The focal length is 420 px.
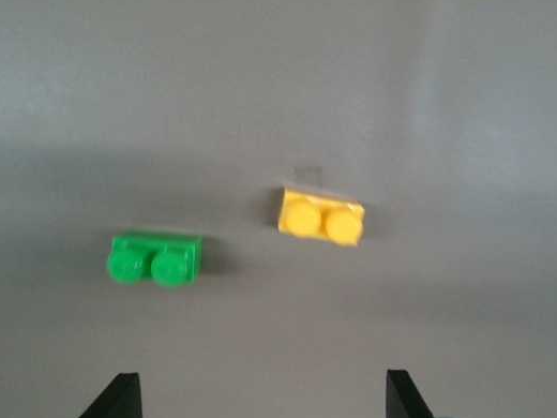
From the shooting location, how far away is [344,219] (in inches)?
12.33

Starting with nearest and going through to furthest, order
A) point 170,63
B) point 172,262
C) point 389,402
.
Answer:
point 389,402 → point 172,262 → point 170,63

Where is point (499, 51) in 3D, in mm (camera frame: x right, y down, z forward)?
(185, -131, 343)

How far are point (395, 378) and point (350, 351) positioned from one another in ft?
0.829

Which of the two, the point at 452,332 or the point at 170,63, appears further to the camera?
the point at 452,332

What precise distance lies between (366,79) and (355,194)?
95 millimetres

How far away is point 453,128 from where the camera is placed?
13.82 inches

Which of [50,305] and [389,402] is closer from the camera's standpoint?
[389,402]

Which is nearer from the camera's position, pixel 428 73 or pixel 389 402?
pixel 389 402

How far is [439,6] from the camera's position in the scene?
13.22 inches

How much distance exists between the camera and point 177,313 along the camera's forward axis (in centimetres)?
36.6

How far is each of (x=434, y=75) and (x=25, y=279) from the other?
386 millimetres

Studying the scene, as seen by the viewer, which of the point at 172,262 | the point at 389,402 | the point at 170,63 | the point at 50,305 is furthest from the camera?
the point at 50,305

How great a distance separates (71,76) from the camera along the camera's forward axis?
335mm

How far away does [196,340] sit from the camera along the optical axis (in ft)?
1.215

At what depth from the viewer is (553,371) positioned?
388mm

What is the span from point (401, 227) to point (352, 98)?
0.391ft

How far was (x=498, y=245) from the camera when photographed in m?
0.368

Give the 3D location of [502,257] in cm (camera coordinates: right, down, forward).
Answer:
(20.5, 4.4, 36.9)

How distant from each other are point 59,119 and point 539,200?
0.415 m

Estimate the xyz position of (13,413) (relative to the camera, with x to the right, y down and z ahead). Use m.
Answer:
(-0.239, 0.184, 0.373)

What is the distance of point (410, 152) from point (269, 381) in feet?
0.792

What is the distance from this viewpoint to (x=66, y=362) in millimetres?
369
